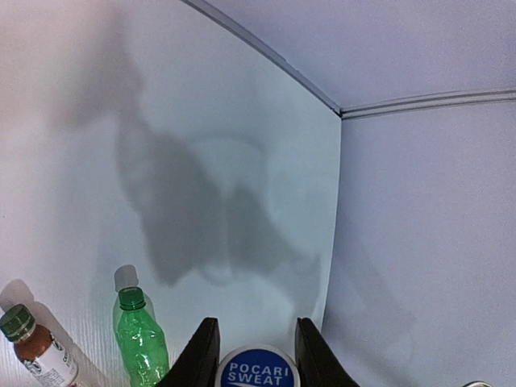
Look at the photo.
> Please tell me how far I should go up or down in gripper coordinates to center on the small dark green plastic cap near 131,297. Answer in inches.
Down by 5.5 inches
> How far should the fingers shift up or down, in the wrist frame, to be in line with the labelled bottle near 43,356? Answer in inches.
Down by 5.5 inches
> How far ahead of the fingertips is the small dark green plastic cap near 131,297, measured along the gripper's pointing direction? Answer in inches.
5.3 inches
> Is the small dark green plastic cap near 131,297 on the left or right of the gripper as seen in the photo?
Left
